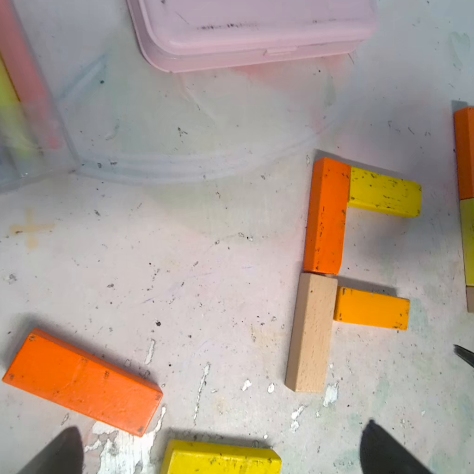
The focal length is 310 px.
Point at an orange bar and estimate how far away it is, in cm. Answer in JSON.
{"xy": [328, 217], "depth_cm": 25.4}
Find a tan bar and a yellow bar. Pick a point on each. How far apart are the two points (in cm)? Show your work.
Tan bar: at (311, 332), depth: about 24.8 cm
Yellow bar: at (384, 193), depth: about 27.7 cm
Offset in the image plane: about 13.2 cm
Depth offset = 27.7 - 24.8 = 2.9 cm
Straight-line distance = sqrt(offset in the image plane^2 + depth offset^2) = sqrt(13.2^2 + 2.9^2) = 13.5 cm
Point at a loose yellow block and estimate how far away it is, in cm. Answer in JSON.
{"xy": [218, 469], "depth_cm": 22.0}
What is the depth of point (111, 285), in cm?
20.3
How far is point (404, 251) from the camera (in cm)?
30.8
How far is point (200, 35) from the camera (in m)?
0.190
